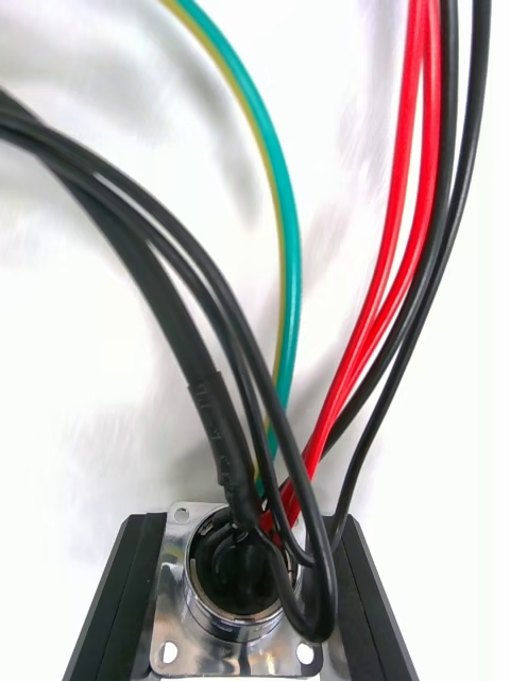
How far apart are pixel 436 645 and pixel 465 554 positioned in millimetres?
29

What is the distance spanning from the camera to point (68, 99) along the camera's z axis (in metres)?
0.068

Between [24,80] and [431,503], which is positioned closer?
[24,80]

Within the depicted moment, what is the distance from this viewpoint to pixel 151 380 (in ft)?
0.287

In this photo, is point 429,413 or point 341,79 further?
point 429,413

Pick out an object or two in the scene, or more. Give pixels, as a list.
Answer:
- metal socket (228, 579)

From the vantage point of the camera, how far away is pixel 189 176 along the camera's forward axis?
0.071 meters

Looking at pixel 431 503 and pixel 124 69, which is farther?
pixel 431 503

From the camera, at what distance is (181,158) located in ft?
0.229

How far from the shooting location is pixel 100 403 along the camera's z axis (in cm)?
9.1

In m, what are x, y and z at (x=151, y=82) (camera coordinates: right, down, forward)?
(-0.016, -0.041, 0.066)

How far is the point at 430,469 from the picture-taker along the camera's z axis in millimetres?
89

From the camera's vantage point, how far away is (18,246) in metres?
0.078

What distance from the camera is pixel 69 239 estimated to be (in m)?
0.077

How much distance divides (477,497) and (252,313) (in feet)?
0.214

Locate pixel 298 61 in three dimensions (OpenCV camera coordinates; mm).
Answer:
(7, -42, 63)

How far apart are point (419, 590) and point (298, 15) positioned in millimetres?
120
